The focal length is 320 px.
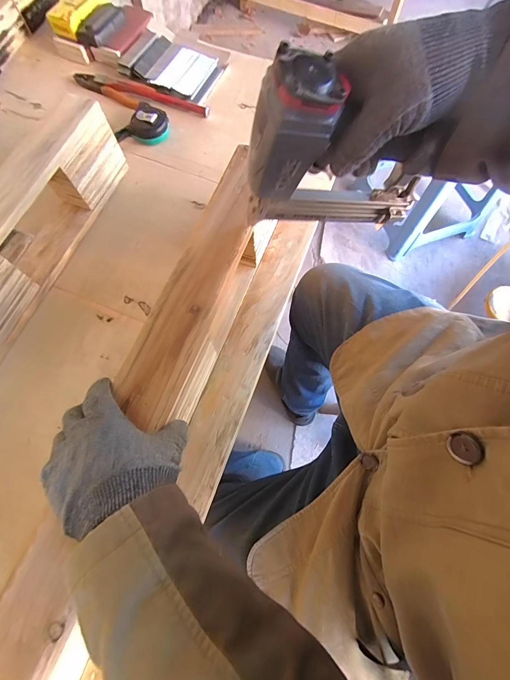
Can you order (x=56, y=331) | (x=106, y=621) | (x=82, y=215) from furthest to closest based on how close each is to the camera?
1. (x=82, y=215)
2. (x=56, y=331)
3. (x=106, y=621)

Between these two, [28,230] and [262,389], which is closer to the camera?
[28,230]

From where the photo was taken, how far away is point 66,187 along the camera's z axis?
49.5cm

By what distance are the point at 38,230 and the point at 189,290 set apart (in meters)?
0.343

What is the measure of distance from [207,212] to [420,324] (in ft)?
1.166

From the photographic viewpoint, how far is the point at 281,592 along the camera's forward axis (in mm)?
405

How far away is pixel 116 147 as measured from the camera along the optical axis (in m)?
0.531

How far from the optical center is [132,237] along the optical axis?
530 mm

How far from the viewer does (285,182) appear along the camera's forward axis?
29.8 centimetres

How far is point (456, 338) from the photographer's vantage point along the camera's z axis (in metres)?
0.451

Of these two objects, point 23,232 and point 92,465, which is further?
point 23,232

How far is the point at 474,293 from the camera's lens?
3.744 feet

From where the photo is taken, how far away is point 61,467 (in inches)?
10.61

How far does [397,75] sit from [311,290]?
0.429m

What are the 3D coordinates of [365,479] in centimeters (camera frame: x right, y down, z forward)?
(12.5, 15.8, 36.4)

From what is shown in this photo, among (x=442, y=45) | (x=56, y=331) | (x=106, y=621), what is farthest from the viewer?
(x=56, y=331)

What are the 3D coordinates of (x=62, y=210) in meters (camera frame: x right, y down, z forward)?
(-0.319, -0.216, 0.533)

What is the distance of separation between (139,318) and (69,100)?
1.080ft

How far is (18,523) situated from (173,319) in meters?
0.323

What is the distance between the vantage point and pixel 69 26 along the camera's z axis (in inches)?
23.93

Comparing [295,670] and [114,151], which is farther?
[114,151]

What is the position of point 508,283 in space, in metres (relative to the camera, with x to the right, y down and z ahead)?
(0.908, -0.204, 1.153)

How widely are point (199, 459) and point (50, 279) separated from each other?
35.9 cm
